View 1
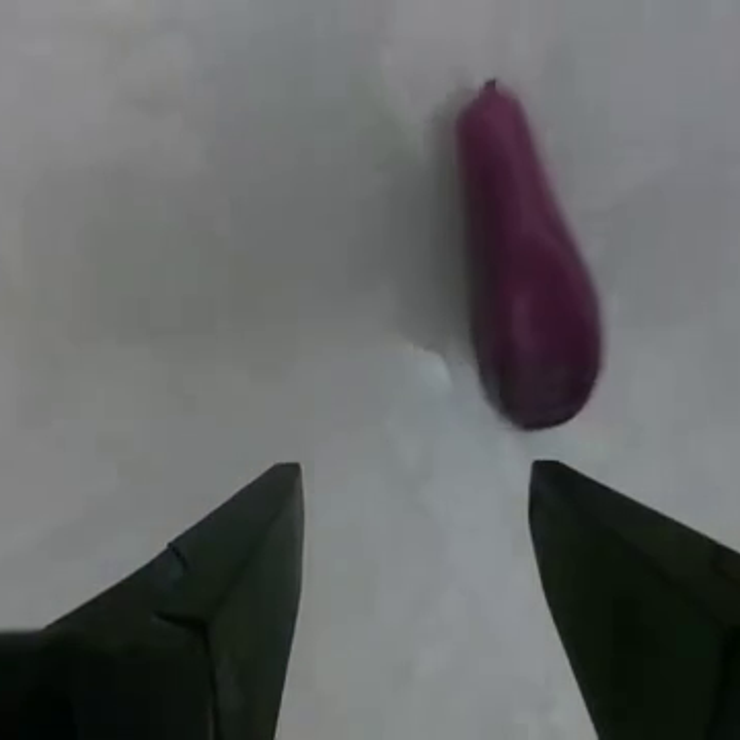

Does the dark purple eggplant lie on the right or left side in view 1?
right
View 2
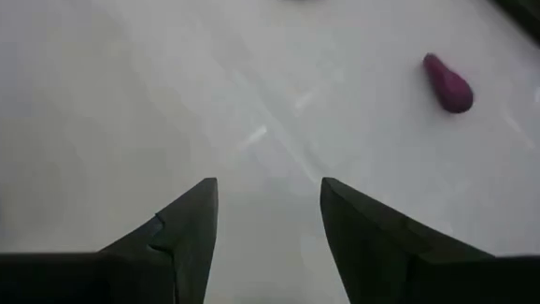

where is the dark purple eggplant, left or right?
right
